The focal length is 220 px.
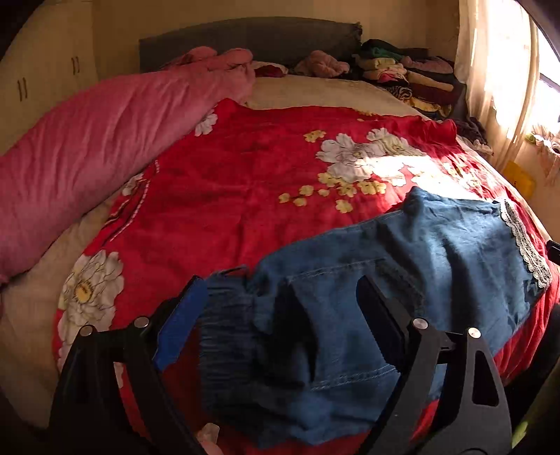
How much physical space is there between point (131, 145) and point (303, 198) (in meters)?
0.33

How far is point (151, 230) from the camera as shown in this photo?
242 mm

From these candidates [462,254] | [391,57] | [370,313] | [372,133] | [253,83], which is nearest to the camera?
[370,313]

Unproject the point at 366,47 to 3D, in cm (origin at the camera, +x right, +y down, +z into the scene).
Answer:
(78.2, -156.9, 132.8)

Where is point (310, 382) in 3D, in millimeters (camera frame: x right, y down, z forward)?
(18, 93, 100)

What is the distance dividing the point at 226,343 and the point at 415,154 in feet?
1.61

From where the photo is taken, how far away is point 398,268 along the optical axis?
0.573ft

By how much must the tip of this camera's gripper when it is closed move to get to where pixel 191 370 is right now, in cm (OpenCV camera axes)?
(-7.0, 8.1, 0.1)

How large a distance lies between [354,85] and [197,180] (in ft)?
4.44

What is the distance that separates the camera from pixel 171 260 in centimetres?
20.3

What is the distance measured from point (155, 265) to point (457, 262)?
335 millimetres

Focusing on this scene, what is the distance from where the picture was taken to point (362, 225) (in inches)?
8.64

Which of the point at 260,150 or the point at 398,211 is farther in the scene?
the point at 260,150

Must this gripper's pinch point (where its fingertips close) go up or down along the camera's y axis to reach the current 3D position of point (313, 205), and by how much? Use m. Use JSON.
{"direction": "up", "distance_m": 0.057}

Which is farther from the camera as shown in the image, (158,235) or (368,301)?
(158,235)

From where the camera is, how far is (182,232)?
9.29 inches

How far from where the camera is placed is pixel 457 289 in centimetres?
16.6

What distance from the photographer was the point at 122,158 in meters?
0.30

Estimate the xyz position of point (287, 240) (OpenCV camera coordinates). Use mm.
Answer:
(9, 19, 228)

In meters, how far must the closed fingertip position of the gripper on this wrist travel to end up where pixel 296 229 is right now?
0.11

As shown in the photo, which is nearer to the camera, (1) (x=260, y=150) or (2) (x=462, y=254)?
(2) (x=462, y=254)

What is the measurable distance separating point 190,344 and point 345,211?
0.22m

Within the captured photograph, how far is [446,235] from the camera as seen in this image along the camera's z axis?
0.695 feet

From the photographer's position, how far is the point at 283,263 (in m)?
0.17

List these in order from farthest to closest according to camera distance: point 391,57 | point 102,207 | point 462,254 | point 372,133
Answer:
point 391,57
point 372,133
point 102,207
point 462,254

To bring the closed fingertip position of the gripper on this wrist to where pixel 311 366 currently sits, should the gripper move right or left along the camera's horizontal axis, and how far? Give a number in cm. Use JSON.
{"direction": "right", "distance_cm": 1.9}

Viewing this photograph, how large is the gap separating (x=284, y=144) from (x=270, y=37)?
1783 mm
